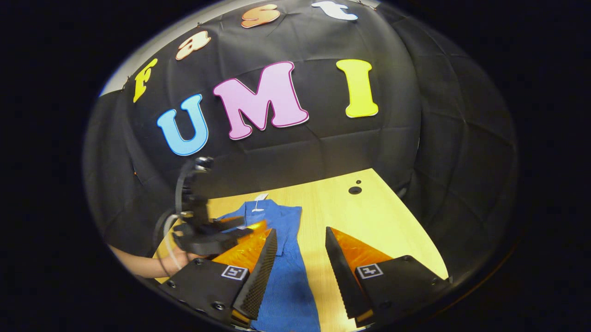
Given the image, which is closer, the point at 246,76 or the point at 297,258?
the point at 297,258

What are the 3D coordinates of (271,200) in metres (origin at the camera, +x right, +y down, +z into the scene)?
(-0.111, 0.148, 0.624)

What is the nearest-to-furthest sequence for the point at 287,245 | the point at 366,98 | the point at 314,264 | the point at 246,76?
the point at 314,264 → the point at 287,245 → the point at 246,76 → the point at 366,98

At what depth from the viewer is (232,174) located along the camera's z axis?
713 mm

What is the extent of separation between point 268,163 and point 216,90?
45.6 cm

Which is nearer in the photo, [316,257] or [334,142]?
[316,257]

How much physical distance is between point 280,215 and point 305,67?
0.659 metres

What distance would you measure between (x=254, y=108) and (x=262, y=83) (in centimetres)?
12.3

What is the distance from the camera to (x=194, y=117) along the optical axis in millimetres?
536

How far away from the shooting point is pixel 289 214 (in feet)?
1.731

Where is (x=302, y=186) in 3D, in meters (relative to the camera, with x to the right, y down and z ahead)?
(0.026, 0.090, 0.718)

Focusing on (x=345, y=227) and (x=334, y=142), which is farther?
(x=334, y=142)

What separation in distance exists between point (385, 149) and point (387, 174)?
0.171 m

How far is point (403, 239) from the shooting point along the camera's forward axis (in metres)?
0.297

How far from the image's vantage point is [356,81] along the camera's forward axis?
471 millimetres

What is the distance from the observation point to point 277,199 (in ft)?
2.168

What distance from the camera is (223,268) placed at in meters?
0.062

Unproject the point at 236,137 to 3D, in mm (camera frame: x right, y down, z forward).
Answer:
(-270, -167, 605)

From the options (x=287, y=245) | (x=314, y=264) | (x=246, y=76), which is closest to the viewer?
(x=314, y=264)

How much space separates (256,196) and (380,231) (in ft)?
1.944

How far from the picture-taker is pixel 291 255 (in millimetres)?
346

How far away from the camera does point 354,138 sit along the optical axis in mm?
615

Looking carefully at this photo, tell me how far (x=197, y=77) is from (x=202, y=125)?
0.282 metres
